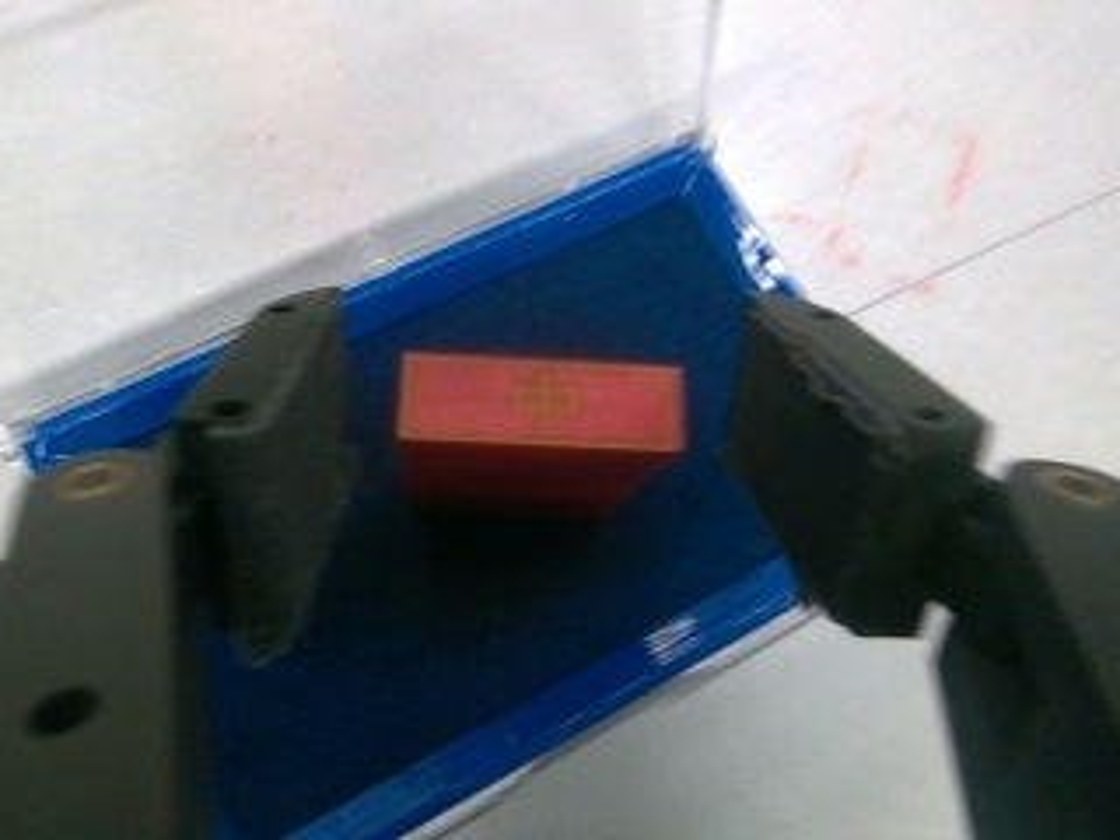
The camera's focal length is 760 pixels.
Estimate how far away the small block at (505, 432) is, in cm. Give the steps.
Physical size ≈ 3.3 cm
Opposite edges: (396, 426), (683, 443)
Size in the image = √((683 − 396)² + (443 − 426)²) = 288 px
Distance from the camera = focal length × physical size / size in the image = 760 × 3.3 / 288 = 8.7 cm
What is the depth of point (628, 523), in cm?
12.6
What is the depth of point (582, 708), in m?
0.116
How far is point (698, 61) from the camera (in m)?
0.174
